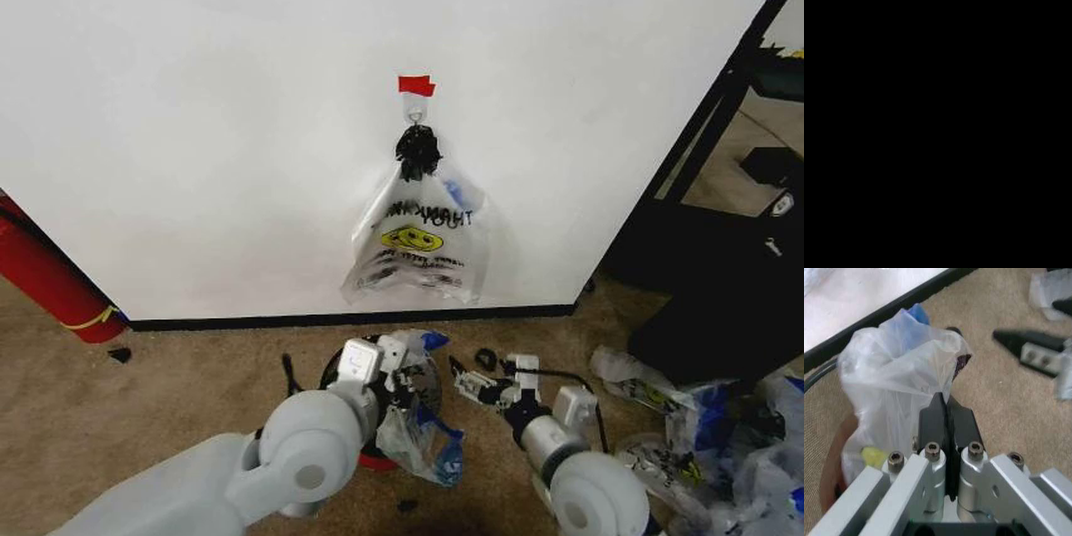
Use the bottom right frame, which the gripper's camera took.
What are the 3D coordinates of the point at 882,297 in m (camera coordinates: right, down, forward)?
(-0.147, -0.210, 0.477)

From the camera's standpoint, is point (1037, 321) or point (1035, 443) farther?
point (1037, 321)

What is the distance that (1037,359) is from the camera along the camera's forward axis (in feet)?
0.593

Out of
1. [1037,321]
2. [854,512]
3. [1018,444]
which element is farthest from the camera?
[1037,321]

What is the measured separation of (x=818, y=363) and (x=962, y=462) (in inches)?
20.61

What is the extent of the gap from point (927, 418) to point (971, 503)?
43 mm

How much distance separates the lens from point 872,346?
0.198 m

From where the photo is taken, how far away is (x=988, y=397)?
0.521 meters

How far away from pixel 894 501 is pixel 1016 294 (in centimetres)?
70.9

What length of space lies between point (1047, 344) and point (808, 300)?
17.03 inches

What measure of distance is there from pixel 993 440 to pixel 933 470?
43.1 centimetres

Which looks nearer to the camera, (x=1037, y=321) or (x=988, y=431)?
(x=988, y=431)

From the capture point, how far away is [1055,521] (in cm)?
5.8

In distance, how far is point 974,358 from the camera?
55.3cm

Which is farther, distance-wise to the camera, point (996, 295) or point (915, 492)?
point (996, 295)

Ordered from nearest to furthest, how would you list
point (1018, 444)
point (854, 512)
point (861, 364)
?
1. point (854, 512)
2. point (861, 364)
3. point (1018, 444)

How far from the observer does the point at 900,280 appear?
0.475 metres

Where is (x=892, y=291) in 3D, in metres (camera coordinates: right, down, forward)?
(-0.124, -0.224, 0.482)

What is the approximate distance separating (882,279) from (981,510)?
46.6cm

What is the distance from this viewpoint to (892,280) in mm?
458

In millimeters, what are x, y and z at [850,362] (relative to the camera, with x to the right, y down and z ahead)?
(-99, -34, 199)

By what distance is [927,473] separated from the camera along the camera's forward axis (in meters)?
0.078

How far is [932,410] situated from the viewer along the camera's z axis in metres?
0.120
